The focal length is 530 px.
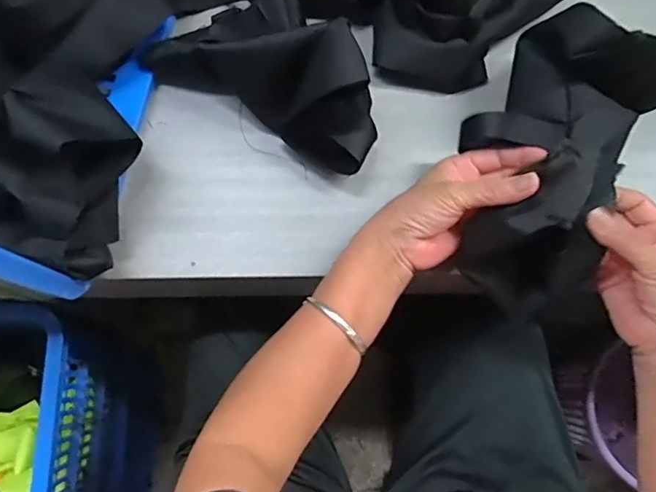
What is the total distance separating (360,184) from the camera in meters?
0.511

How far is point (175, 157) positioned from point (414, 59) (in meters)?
0.246

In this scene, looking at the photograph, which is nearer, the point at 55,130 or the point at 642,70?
the point at 55,130

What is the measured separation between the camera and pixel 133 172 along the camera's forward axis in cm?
49.2

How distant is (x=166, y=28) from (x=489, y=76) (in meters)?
0.320

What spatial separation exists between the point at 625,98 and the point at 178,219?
1.283ft

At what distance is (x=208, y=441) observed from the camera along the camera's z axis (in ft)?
1.262

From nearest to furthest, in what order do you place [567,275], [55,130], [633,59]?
[55,130] < [633,59] < [567,275]

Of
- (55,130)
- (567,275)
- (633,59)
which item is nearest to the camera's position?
(55,130)

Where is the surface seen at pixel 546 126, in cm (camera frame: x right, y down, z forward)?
(16.7, -9.3, 43.4)

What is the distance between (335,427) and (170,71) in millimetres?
858

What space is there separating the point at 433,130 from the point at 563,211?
6.43 inches

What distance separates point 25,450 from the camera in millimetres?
568

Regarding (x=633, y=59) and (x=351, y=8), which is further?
(x=351, y=8)

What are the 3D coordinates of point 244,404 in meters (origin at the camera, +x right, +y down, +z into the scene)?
(-0.064, 0.119, 0.401)

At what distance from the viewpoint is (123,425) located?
842 millimetres

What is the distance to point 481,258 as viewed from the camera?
0.464 meters

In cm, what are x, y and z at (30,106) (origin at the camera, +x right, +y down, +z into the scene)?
(-22.1, -10.4, 37.2)

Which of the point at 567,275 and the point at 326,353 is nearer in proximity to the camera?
the point at 326,353

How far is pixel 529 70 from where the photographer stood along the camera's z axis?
46.7 centimetres

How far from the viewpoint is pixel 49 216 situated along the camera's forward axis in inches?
15.41

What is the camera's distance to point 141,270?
468 millimetres

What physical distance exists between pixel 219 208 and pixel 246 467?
233 millimetres
